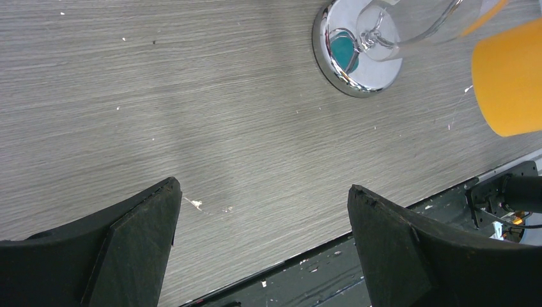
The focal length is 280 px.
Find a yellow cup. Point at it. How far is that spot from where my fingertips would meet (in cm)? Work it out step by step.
Where the fingertips would meet: at (264, 188), depth ≈ 14.9 cm
Yellow cup: at (507, 54), depth ≈ 18.9 cm
Ahead = object depth − fingertip depth = 18.9 − 14.9 = 4.0 cm
Right of the fingertips ≈ 16.7 cm
Down from the fingertips ≈ -8.8 cm
Distance = √(ahead² + right² + down²) = √(4.0² + 16.7² + (-8.8)²) = 19.3 cm
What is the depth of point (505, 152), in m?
0.52
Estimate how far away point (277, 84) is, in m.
0.35
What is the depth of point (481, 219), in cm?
47.2
